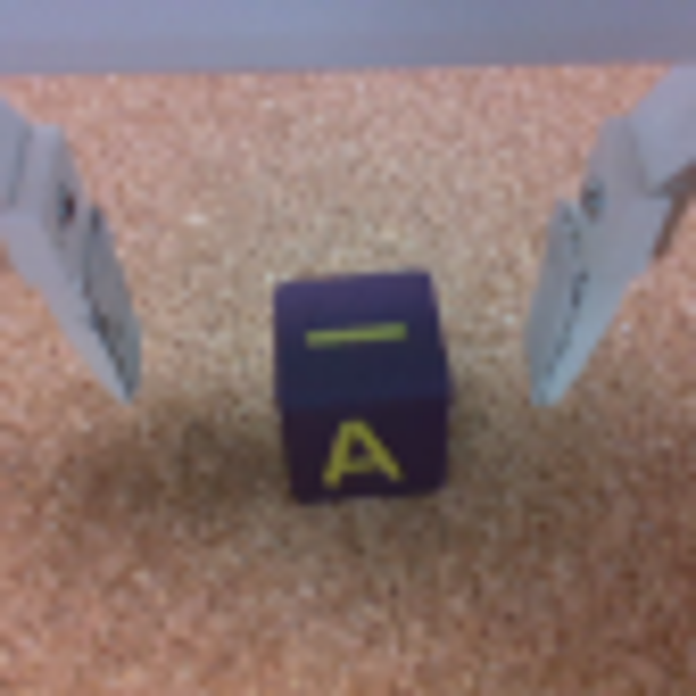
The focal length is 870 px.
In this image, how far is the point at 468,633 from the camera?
0.172 m

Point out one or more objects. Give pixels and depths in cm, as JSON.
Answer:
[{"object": "purple block", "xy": [360, 385], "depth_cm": 16.8}]

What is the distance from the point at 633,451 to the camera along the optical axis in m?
0.199

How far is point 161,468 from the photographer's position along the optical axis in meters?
0.200

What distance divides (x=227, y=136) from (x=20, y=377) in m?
0.107

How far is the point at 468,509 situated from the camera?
19.0 cm

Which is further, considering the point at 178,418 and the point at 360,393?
the point at 178,418

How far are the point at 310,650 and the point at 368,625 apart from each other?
0.49 inches

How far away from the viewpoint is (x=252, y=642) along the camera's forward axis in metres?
0.173

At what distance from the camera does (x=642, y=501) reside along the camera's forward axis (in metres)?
0.190

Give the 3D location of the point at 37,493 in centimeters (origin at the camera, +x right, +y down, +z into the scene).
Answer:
(-7.1, 3.2, 19.7)

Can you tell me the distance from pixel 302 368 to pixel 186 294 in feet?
0.249

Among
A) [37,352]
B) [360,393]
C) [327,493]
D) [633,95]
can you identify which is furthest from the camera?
[633,95]

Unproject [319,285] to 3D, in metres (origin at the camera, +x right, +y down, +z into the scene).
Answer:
(-0.008, -0.014, 0.185)

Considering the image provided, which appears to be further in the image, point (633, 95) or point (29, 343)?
point (633, 95)

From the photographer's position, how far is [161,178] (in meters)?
0.269

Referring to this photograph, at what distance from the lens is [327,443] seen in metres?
0.176

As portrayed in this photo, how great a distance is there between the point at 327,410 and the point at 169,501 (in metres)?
0.049
